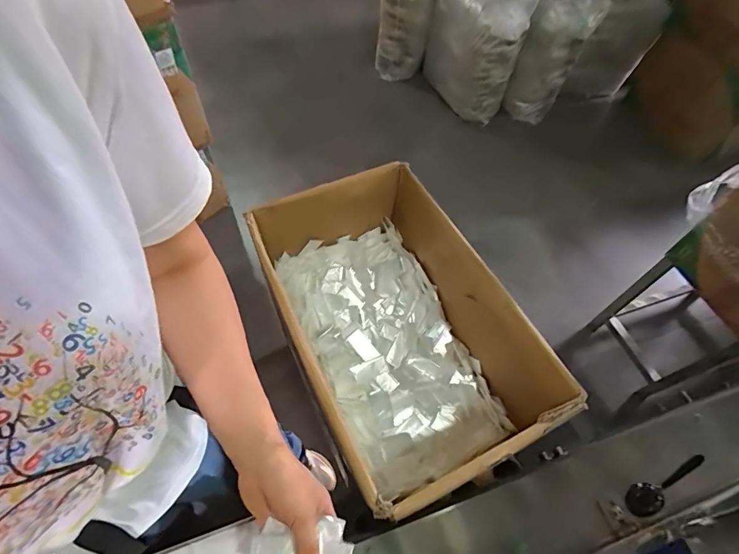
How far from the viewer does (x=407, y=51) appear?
228.4cm

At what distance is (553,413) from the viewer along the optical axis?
499 mm

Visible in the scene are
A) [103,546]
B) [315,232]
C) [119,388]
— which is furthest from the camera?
[315,232]

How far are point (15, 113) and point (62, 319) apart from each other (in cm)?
9.3

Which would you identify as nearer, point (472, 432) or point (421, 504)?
point (421, 504)

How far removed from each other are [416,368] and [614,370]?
107.2cm

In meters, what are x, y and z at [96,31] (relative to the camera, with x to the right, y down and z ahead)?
(-0.128, -0.115, 0.189)

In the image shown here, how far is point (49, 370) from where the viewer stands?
7.57 inches

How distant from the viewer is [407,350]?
0.76m

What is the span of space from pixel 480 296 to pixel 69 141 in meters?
0.57

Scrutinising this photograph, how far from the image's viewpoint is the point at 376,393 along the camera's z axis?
0.71m

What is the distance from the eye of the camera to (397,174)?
2.410ft

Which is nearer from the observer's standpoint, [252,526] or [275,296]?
[252,526]

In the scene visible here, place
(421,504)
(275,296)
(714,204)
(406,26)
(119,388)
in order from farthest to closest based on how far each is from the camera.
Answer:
(406,26) → (714,204) → (275,296) → (421,504) → (119,388)

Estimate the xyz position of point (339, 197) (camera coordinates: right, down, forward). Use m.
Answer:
(-0.057, -0.150, 0.762)

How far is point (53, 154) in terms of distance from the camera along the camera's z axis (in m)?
0.19

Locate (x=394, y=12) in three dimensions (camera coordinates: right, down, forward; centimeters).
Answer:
(13.1, -139.6, 213.4)

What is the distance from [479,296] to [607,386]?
1091 millimetres

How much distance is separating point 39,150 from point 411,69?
106.44 inches

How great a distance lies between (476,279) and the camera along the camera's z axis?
2.136ft

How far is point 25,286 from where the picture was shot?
17.8cm

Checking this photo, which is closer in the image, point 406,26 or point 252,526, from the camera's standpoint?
point 252,526

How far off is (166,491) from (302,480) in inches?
5.66
